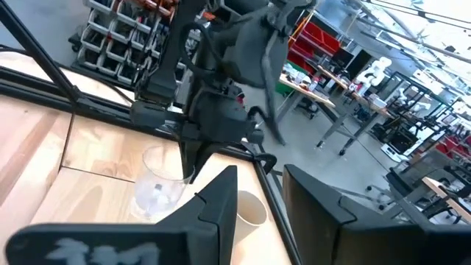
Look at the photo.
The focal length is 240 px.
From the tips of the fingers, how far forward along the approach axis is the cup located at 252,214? 0.29 meters
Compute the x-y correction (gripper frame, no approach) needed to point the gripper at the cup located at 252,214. 0.02 meters to the right and 0.26 meters down
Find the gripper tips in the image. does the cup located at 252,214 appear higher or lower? lower
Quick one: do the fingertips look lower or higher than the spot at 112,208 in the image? higher
